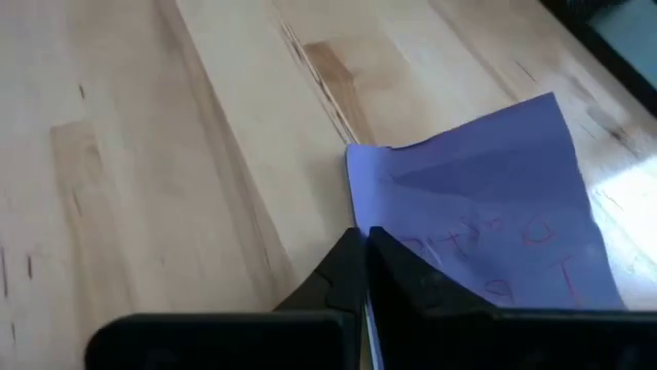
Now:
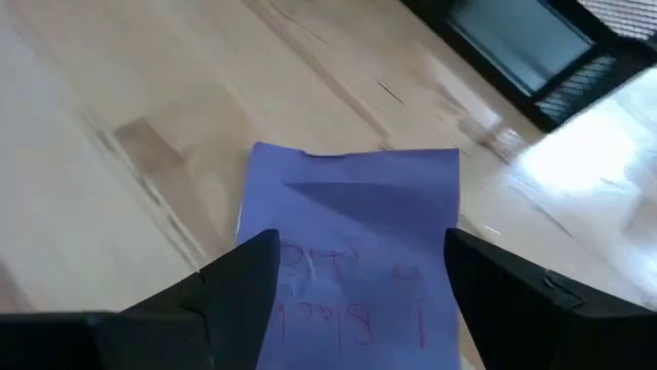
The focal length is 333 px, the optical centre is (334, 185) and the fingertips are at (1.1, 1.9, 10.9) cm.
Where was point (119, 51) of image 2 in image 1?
out of view
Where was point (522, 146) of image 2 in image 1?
[653, 148]
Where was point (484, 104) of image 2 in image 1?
[615, 101]
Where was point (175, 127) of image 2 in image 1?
[346, 52]
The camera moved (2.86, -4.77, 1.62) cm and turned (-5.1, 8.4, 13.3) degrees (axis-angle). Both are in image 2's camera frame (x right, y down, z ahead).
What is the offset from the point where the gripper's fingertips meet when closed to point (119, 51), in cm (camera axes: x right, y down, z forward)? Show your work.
In image 1: out of view, so can't triangulate
Estimated depth ~ 13.2 cm
Right of the camera ~ -8.7 cm
Down from the camera ~ -5.4 cm
Offset = (right, down, depth) - fingertips = (-8.7, -5.4, 13.2) - (1.1, 1.9, 10.9) = (-9.8, -7.3, 2.3) cm
If I closed now, would that point be between the fingertips? no
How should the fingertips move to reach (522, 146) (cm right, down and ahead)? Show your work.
In image 1: (653, 148)
Lens distortion: small
With the camera's turn undone = (653, 148) rotated by (5.1, -8.4, -13.3) degrees = (558, 63)
Parallax in y = 63 - 146 = -83 px
Pixels from centre = 63 - 185 = -122 px
Depth = (focal length * move down - pixels from centre * move ahead) / parallax = (333 * (-4.77) - (-122) * 1.62) / (-83) = (-1588.41 - (-197.64)) / (-83) = -1390.77 / (-83) = 16.8 cm
Right of the camera = (x - centre x) * depth / focal length = (522 - 334) * 16.8 / 333 = 9.5 cm
Down from the camera = (y - centre y) * depth / focal length = (146 - 185) * 16.8 / 333 = -2.0 cm
Offset = (right, down, depth) - fingertips = (9.5, -2.0, 16.8) - (1.1, 1.9, 10.9) = (8.4, -3.9, 5.9) cm
If I closed now, would that point be between the fingertips? no
